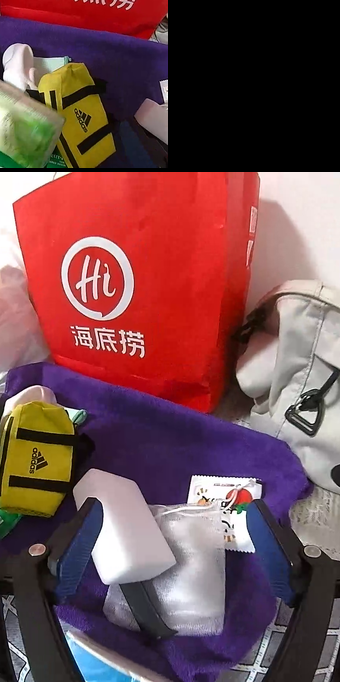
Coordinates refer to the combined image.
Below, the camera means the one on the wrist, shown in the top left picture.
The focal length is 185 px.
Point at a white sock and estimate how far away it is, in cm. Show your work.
Location: (17, 66)
Edges: (4, 68), (34, 66)
Apparent size = sqrt((34 - 4)^2 + (68 - 66)^2) = 30 px
Physical size ≈ 3.0 cm
Distance = focal length * physical size / apparent size = 185 * 3.0 / 30 = 18.5 cm
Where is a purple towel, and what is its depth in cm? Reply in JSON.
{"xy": [137, 57], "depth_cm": 26.0}
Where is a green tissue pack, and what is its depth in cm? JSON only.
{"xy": [17, 120], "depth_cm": 13.4}
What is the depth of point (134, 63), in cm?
26.1
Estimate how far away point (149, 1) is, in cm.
19.9
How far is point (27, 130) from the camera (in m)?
0.13
